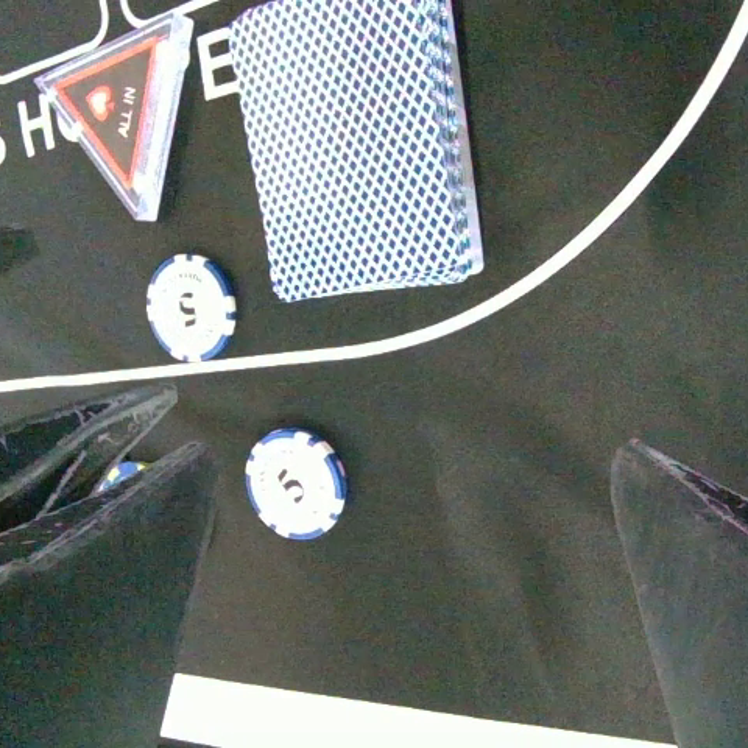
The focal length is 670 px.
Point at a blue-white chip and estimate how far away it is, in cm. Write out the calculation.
Position in the image: (295, 468)
Edge pixels: (296, 429), (296, 539)
Apparent size = 539 - 429 = 110 px
True size ~ 4.1 cm
Distance = focal length * true size / apparent size = 670 * 4.1 / 110 = 25.0 cm
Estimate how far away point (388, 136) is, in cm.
19.1
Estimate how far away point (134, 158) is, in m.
0.24
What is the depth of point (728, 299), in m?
0.18
